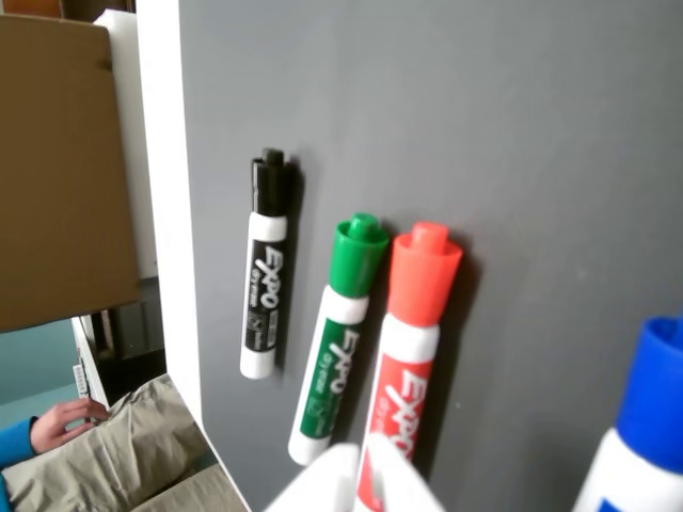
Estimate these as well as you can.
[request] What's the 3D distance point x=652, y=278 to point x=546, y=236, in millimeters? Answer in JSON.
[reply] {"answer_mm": 20}
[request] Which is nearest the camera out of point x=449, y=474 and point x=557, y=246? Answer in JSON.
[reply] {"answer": "point x=557, y=246"}
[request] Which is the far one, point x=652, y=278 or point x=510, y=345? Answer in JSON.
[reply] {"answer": "point x=510, y=345"}
